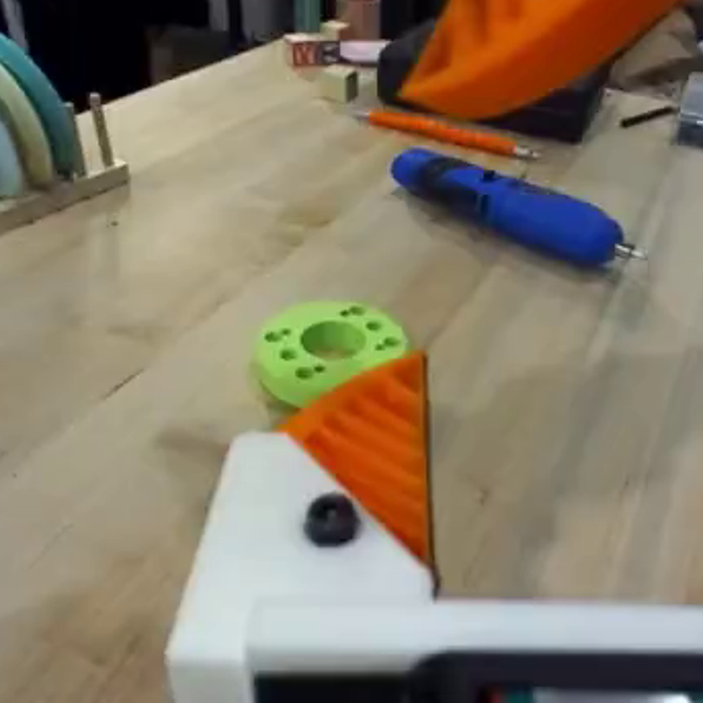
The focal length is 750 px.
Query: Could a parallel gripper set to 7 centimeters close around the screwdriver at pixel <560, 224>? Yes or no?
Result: yes
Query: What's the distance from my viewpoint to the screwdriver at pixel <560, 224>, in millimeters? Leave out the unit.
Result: 560
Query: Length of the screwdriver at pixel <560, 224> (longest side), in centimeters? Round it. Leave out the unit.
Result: 22
